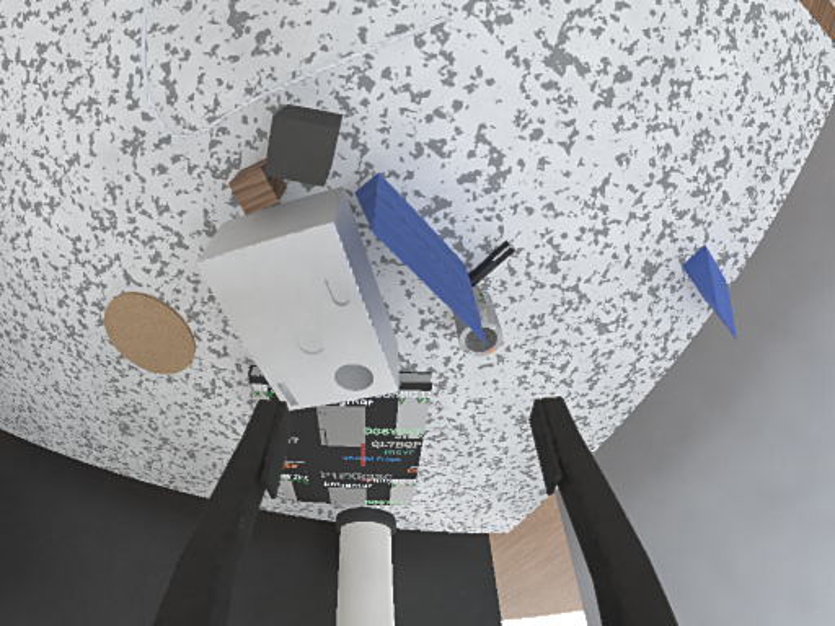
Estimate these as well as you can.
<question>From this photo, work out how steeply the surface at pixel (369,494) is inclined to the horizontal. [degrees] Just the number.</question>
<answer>0</answer>
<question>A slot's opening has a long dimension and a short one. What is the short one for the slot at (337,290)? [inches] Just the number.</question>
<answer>0.4</answer>
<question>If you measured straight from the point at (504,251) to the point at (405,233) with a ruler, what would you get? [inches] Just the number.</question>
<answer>3.7</answer>
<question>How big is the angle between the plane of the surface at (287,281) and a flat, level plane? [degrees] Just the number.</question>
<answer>0</answer>
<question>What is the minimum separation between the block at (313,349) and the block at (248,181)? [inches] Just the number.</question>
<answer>0.3</answer>
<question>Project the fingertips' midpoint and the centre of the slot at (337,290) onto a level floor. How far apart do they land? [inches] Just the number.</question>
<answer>2.1</answer>
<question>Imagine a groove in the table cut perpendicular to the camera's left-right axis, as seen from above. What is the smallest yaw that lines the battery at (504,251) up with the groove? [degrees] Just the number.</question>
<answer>46</answer>
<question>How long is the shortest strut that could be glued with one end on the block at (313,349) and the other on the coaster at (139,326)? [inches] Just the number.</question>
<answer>3.2</answer>
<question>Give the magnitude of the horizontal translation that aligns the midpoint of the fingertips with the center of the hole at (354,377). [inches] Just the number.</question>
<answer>4.7</answer>
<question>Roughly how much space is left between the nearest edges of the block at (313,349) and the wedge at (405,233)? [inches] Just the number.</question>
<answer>0.2</answer>
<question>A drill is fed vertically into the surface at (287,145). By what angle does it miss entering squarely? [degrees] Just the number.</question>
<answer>0</answer>
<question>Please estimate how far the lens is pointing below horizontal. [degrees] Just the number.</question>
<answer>52</answer>
